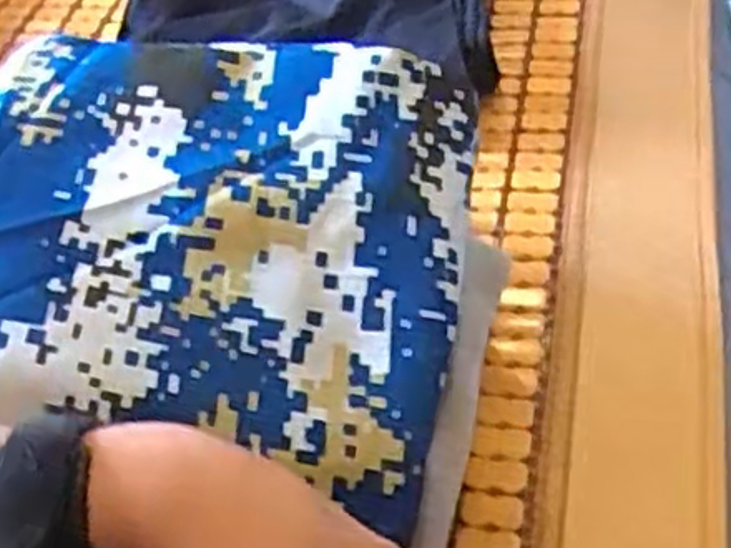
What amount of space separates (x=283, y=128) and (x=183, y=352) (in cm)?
12.3

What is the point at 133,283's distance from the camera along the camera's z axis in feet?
1.413

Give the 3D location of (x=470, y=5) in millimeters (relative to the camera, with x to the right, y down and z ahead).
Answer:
(71, -181, 713)

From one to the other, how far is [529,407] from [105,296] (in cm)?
22.6

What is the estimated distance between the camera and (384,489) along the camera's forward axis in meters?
0.415

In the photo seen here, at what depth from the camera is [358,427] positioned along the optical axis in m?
0.419

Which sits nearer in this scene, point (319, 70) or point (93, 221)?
point (93, 221)

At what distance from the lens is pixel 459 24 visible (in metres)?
0.697

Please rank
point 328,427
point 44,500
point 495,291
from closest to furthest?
point 44,500
point 328,427
point 495,291

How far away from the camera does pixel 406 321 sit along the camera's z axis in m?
0.444

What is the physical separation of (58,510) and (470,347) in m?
0.225

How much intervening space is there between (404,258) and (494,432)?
123 millimetres

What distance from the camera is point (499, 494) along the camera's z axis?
20.19 inches

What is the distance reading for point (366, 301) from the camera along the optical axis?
448 millimetres

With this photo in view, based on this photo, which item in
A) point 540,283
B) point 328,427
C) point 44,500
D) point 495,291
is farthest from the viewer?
point 540,283

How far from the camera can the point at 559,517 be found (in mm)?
504

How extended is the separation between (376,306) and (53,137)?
166 mm

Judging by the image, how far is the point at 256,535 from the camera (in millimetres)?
318

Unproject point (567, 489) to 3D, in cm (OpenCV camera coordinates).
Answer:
(9.3, 9.9, 51.3)

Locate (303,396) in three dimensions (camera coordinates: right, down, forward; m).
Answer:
(-0.024, 0.046, 0.420)

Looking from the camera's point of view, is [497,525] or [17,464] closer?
[17,464]

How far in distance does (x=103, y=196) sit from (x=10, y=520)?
0.566 feet
